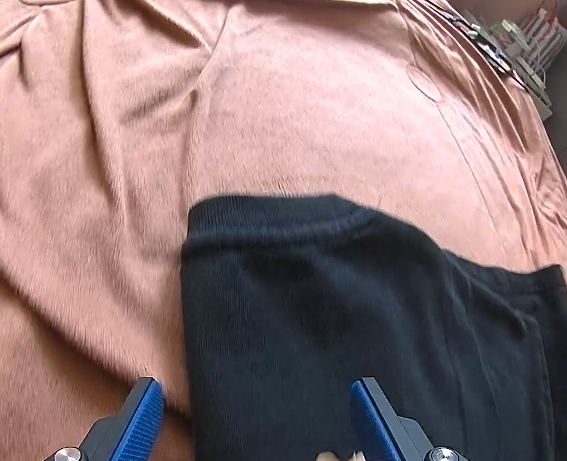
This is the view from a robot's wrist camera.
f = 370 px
(1) camera to the surface at column 406, row 177 distance pls
Solution: It's roughly 25.3 cm from the lens.
(2) Compare the depth of the surface at column 327, row 143 and the surface at column 125, row 267; which is closer to the camera?
Solution: The surface at column 125, row 267, I think.
(3) What depth would a depth sensor at the camera report for the surface at column 328, row 373?
Solution: Close to 12.6 cm.
(4) Which has the lower depth value, the surface at column 343, row 433 or the surface at column 205, row 69?
Solution: Pretty sure it's the surface at column 343, row 433.
(5) Let me check the distance from the surface at column 328, row 373 to the surface at column 406, row 177.
Solution: 17.0 cm
(6) How far off is the surface at column 102, row 232 from whoever took this picture?
Solution: I'd say 12.8 cm.
(7) Report the point-to-point distance between the surface at column 102, row 232 and the surface at column 327, row 143.
Solution: Roughly 14.6 cm.
